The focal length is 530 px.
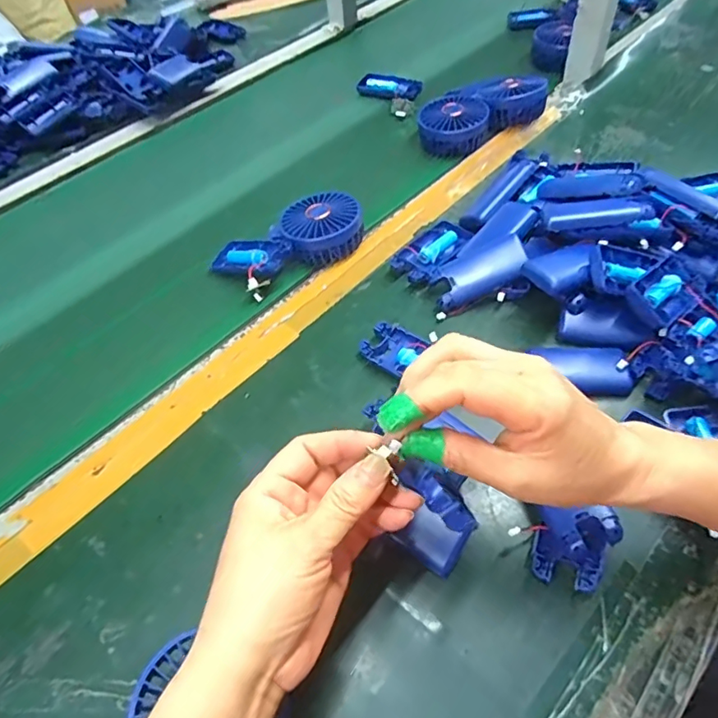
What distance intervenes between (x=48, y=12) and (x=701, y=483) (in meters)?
2.72

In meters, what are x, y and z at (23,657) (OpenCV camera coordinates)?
(-0.225, 0.200, 0.355)

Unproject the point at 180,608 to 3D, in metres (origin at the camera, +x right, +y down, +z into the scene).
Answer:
(-0.124, 0.173, 0.368)

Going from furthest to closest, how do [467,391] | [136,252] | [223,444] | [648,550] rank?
1. [136,252]
2. [223,444]
3. [648,550]
4. [467,391]

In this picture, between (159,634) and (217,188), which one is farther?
(217,188)

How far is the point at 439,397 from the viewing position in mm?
247

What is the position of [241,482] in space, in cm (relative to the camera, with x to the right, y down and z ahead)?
(-9.3, 9.7, 41.7)

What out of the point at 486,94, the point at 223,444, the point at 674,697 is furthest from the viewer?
the point at 486,94

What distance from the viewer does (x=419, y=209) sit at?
1.947ft

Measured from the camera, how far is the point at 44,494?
41.9 centimetres

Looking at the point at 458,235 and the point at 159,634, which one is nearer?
the point at 159,634

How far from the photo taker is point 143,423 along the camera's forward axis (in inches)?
17.93

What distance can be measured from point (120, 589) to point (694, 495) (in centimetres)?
37.0

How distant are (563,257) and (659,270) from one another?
0.08 metres

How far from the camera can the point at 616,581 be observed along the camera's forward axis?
363 mm

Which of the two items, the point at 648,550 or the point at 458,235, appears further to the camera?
the point at 458,235

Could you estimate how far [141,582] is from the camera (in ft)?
1.25

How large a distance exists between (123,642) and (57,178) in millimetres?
594

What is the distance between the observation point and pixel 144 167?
0.77 metres

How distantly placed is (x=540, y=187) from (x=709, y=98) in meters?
0.34

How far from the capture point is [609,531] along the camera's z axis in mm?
351

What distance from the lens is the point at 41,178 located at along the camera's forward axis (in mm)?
688

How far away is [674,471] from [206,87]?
786mm
